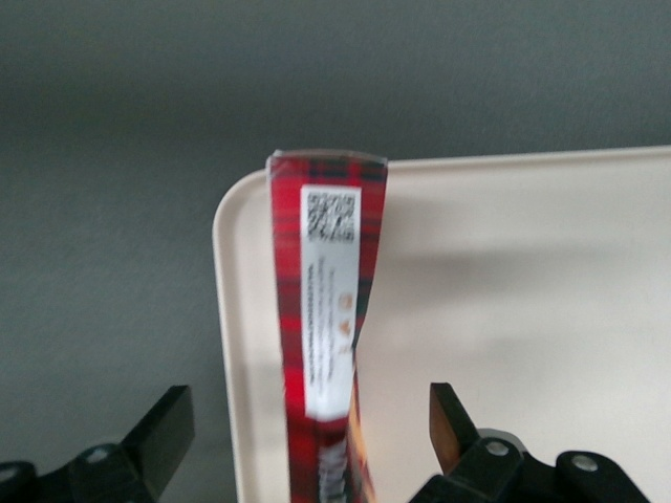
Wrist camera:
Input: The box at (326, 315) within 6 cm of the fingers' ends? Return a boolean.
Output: True
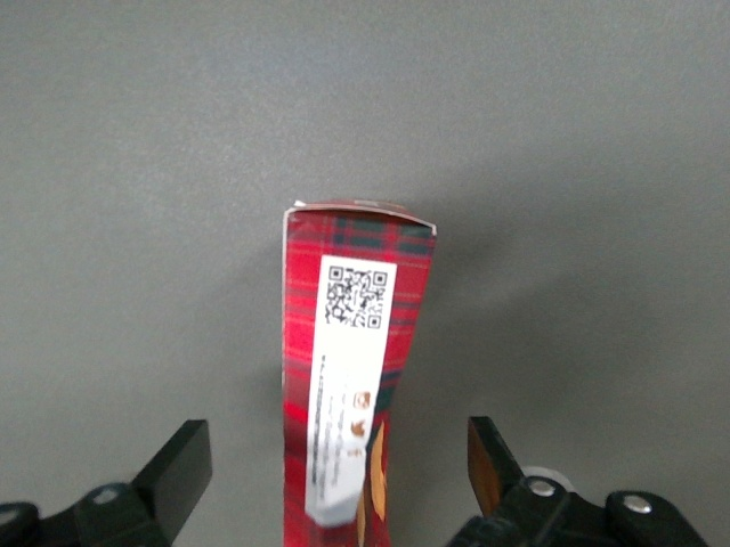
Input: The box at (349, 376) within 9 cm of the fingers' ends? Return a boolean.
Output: True
